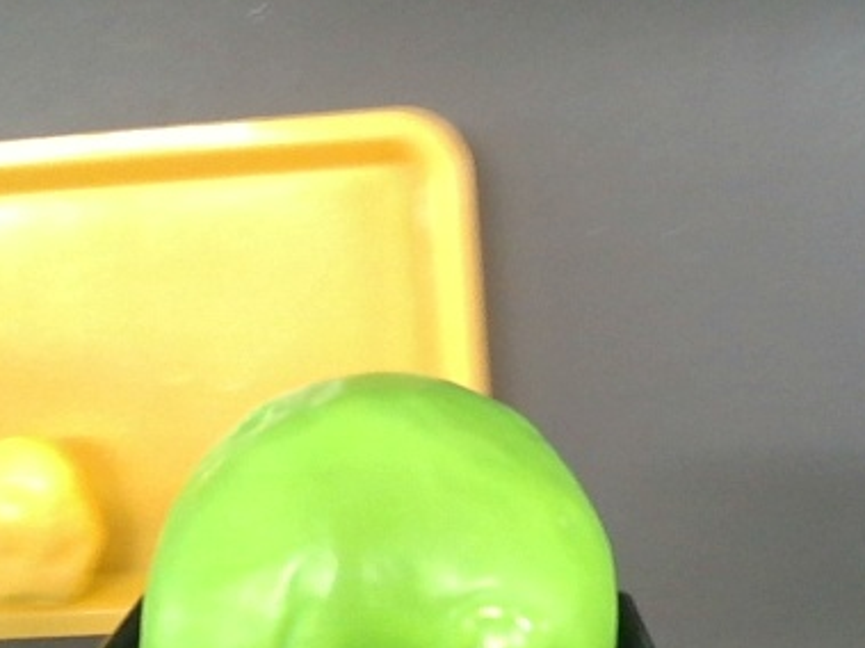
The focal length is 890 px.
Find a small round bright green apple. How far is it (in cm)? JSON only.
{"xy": [382, 610], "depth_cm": 11.6}
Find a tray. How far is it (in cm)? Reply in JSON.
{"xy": [108, 293], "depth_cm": 48.3}
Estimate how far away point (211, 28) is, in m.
0.474
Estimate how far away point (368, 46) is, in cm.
47.2
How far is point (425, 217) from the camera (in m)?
0.472
